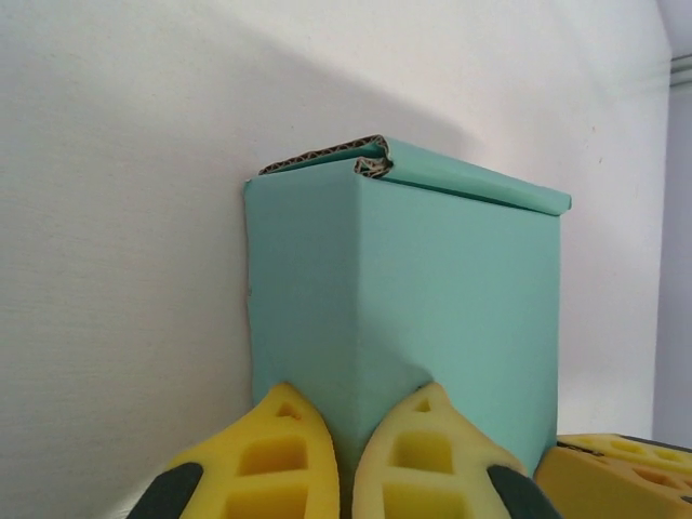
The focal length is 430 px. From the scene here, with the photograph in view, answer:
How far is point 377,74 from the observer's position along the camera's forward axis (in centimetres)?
13.6

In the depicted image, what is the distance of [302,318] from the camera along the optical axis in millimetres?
85

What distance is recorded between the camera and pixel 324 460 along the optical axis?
2.58 inches

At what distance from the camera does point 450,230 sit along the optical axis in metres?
0.10

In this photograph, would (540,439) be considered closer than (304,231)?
No

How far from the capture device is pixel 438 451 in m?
0.07

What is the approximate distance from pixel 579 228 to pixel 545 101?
9.7 cm

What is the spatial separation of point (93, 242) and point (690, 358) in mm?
658

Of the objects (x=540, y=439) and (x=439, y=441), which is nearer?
(x=439, y=441)

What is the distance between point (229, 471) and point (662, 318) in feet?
2.12

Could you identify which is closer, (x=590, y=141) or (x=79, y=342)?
(x=79, y=342)

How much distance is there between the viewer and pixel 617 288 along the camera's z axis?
14.60 inches

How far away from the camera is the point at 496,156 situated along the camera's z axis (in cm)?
19.8

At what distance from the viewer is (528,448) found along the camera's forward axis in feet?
0.43

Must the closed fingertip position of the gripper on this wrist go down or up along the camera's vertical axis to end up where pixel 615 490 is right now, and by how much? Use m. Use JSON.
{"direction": "down", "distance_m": 0.033}

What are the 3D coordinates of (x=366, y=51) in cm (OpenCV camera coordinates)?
(0.7, -6.5, 13.2)

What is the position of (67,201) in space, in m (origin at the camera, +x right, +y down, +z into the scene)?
(-0.049, -0.010, 0.076)

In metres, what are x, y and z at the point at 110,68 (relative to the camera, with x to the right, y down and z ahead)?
(-0.044, -0.036, 0.080)

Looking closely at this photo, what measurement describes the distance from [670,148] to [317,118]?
25.22 inches

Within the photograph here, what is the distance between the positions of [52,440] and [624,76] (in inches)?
18.50

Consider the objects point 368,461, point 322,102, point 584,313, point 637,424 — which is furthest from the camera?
point 637,424

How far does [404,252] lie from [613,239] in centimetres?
35.1

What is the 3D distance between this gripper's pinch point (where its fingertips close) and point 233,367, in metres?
0.03

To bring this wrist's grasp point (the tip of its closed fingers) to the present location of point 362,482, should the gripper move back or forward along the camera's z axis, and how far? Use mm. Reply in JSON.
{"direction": "back", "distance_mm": 34}

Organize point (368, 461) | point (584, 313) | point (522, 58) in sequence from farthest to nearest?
1. point (584, 313)
2. point (522, 58)
3. point (368, 461)

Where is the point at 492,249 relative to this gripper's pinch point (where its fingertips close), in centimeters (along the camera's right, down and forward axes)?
(3.8, -3.7, 1.8)

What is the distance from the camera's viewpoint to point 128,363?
8.4cm
